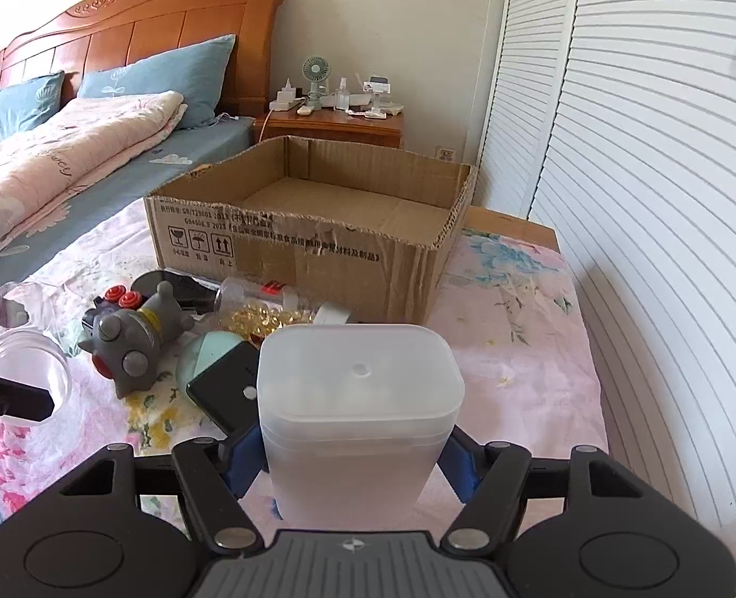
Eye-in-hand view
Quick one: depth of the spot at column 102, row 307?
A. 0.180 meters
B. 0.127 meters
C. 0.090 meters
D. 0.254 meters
D
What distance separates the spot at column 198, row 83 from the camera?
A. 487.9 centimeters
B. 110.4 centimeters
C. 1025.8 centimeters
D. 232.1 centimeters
B
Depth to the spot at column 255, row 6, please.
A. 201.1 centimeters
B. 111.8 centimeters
B
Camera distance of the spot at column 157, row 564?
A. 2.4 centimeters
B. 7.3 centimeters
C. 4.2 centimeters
C
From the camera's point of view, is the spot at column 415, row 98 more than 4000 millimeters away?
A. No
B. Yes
A
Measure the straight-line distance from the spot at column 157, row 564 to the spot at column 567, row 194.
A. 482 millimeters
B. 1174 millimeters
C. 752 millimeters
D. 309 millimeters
C
